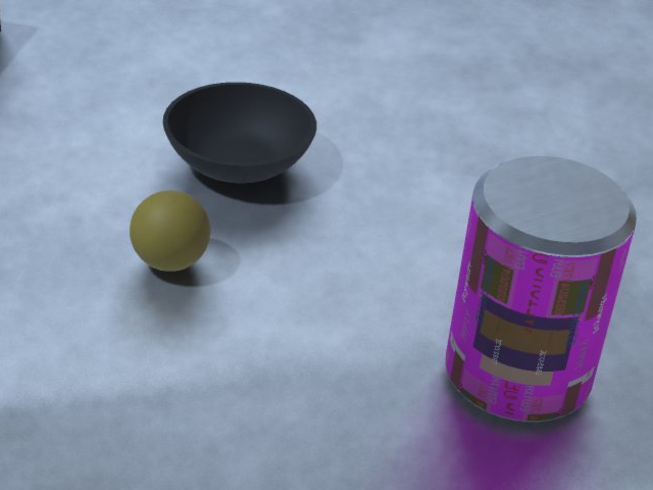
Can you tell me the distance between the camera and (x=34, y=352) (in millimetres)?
640

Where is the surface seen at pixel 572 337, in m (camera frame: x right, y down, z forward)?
(0.112, 0.042, 0.589)

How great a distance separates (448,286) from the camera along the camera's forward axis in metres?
0.703

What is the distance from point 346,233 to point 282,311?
0.078 metres

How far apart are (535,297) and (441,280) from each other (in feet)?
0.448

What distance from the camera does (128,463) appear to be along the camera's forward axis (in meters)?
0.587

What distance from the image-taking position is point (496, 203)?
1.892 ft

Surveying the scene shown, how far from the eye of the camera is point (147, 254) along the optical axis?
2.215 ft

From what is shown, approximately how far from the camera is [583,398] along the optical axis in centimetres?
62.7

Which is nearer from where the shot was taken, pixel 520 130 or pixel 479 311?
pixel 479 311

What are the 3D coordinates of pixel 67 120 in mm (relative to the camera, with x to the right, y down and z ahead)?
(-160, -77, 804)

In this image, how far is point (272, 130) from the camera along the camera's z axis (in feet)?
2.610

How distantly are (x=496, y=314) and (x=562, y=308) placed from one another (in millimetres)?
31

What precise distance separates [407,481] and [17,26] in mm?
469

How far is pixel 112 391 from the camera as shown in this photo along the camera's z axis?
24.52 inches

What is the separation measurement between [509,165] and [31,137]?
0.324 meters

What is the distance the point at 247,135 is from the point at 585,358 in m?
0.284

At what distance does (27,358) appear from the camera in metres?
0.636

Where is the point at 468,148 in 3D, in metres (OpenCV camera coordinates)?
(0.089, -0.060, 0.811)
